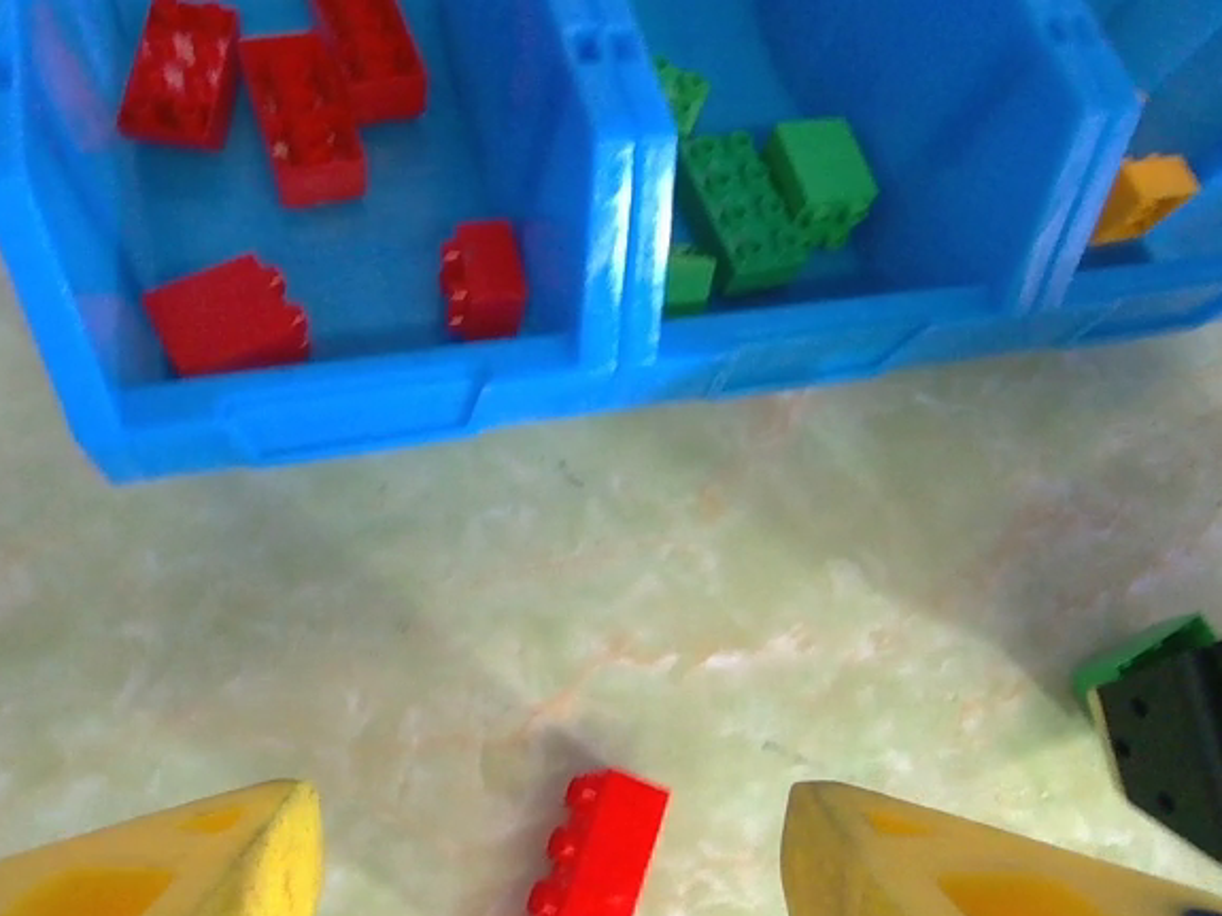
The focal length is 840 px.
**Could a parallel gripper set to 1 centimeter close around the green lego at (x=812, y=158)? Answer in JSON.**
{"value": false}

